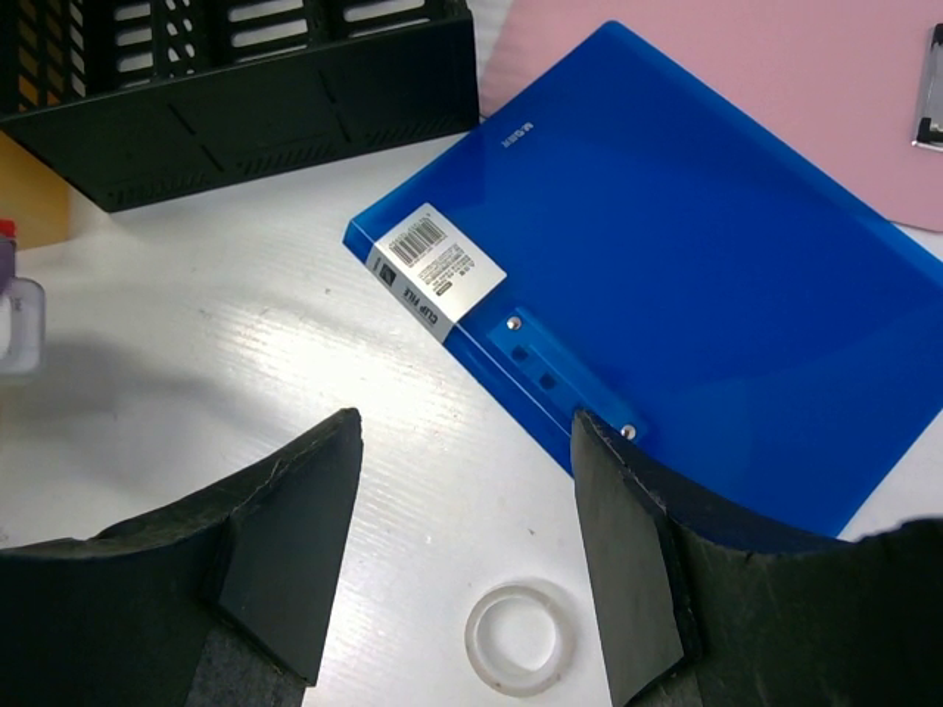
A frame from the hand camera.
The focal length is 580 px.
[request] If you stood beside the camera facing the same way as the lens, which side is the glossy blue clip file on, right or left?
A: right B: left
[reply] A
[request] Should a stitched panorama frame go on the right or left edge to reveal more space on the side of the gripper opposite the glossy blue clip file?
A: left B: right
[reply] A
